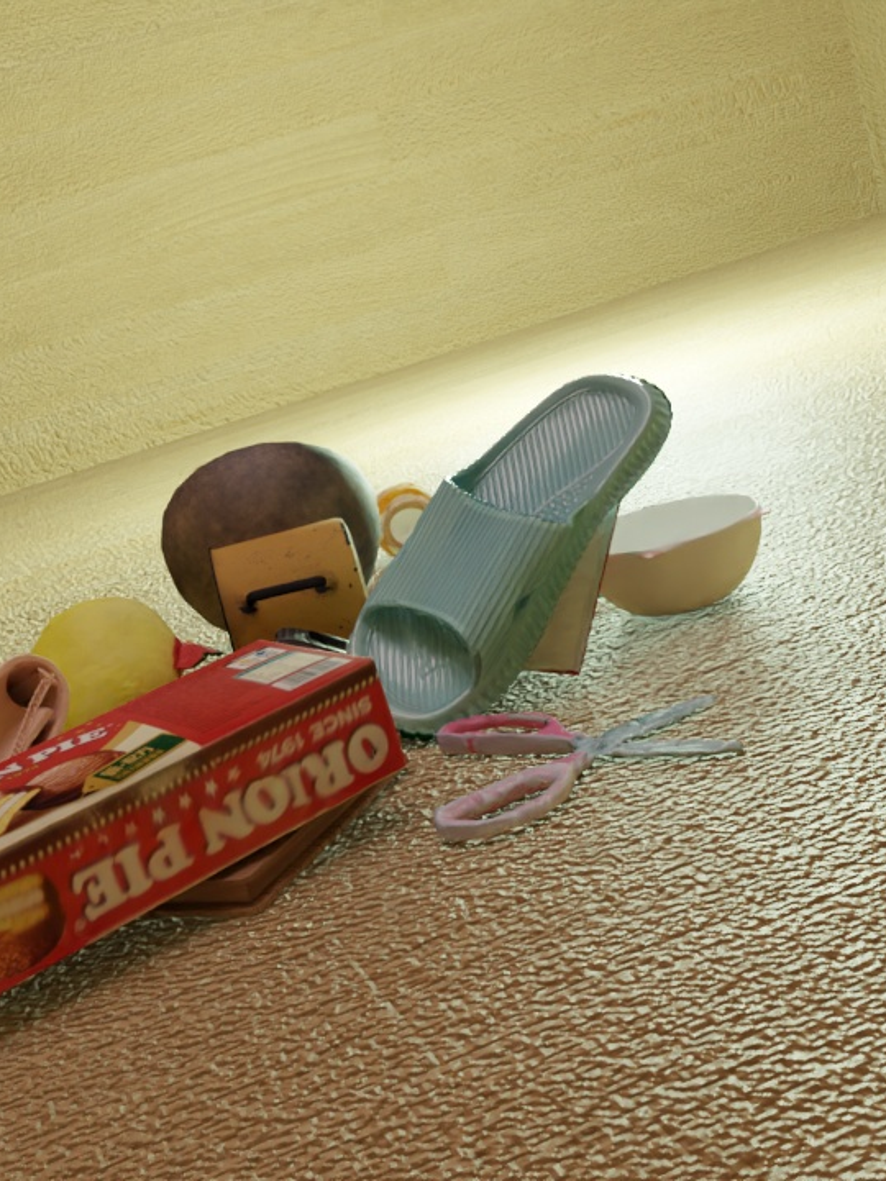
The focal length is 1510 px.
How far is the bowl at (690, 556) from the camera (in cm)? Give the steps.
Endpoints: (604, 571), (760, 542)
Real span ≈ 9.7 cm
Span in pixels = sqrt((760 - 604)^2 + (571 - 542)^2) = 159 px
Depth = focal length * real span / span in pixels = 1510 * 9.7 / 159 = 92.1 cm
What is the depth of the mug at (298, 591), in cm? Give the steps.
Endpoints: (222, 609), (362, 573)
Real span ≈ 9.5 cm
Span in pixels = sqrt((362 - 222)^2 + (609 - 573)^2) = 145 px
Depth = focal length * real span / span in pixels = 1510 * 9.5 / 145 = 98.9 cm
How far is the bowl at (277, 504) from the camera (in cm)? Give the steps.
Endpoints: (166, 566), (372, 493)
Real span ≈ 15.9 cm
Span in pixels = sqrt((372 - 166)^2 + (566 - 493)^2) = 219 px
Depth = focal length * real span / span in pixels = 1510 * 15.9 / 219 = 109.6 cm
